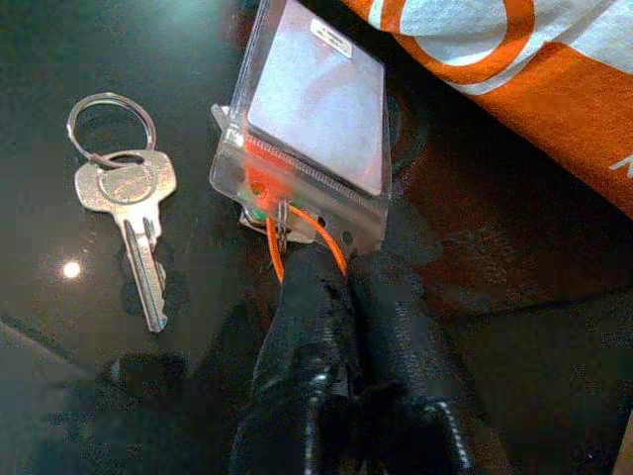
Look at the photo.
> What's the z-distance of the spot at (268, 115) from the camera (mm)? No need to be exact.
124
> Calculate the distance from the spot at (528, 56) to the spot at (468, 327). Answer in mm. No need to be exact.
106
> Q: distance between the spot at (268, 115) and the spot at (77, 137) (mm)? No need to be exact.
60
> Need the closer of the spot at (77, 137) and the spot at (468, 327) to the camera.
spot at (77, 137)
